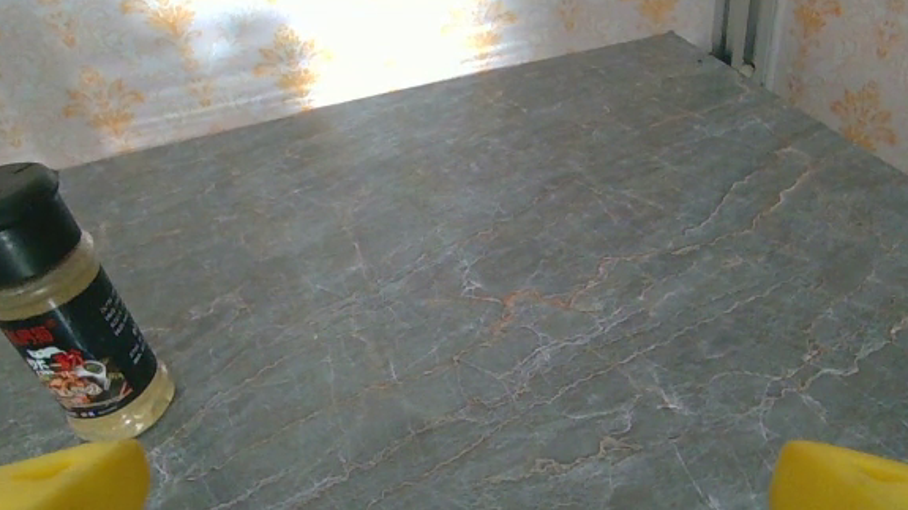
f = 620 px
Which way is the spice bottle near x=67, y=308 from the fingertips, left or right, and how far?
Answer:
13.3 cm left
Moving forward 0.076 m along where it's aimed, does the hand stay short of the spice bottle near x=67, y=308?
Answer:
yes
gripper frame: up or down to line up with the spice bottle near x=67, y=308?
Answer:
down
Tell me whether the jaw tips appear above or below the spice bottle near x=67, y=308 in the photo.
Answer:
below
